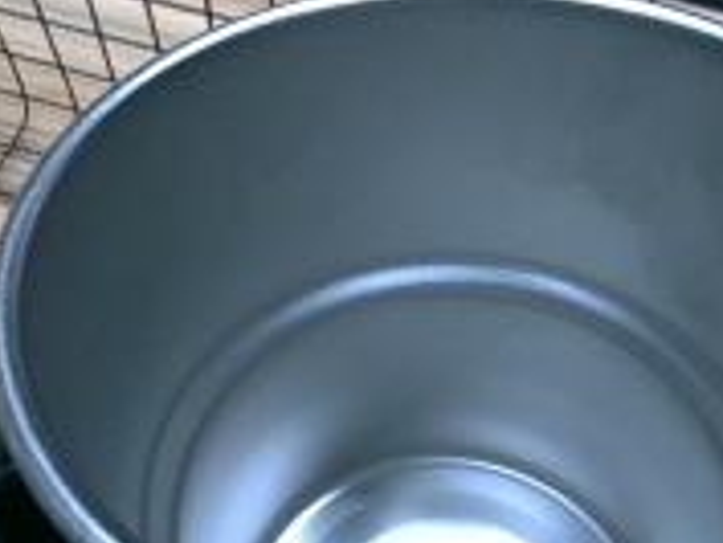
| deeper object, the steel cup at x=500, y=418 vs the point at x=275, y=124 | steel cup at x=500, y=418 |
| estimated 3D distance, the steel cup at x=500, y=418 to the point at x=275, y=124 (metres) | 0.051 |
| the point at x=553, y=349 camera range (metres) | 0.107 |
